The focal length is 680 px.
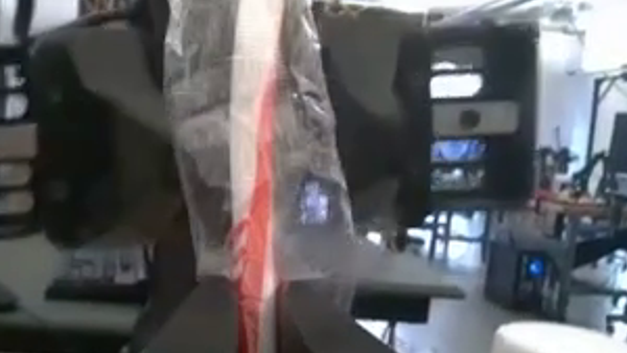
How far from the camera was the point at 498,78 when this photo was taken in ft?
0.694

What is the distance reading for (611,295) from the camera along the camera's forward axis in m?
4.751

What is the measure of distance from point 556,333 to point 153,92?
1.470 feet

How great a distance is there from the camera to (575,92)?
5.319 metres

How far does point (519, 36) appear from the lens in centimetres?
21.2

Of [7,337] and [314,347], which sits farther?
[7,337]

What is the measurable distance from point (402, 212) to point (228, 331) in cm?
11.6

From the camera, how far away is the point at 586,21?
536.5 centimetres

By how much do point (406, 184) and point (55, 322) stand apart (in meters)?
0.778

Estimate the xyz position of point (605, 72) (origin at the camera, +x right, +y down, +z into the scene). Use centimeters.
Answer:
(208.8, -76.1, 536.1)

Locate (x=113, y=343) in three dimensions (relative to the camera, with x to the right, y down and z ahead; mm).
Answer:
(-265, 222, 867)

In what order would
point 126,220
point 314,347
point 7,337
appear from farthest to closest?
point 7,337 → point 126,220 → point 314,347

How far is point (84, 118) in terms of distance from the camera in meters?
0.176

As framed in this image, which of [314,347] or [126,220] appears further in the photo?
[126,220]

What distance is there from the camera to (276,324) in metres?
0.097

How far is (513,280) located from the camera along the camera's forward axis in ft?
15.487

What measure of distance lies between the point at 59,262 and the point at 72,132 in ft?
3.288

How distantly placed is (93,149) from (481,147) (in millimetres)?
115

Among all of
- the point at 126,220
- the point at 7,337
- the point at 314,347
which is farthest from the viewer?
the point at 7,337

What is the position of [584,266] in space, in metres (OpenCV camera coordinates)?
(1.772, 0.603, 4.854)

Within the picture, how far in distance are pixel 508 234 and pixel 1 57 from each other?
4809 mm

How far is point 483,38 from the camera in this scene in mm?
209
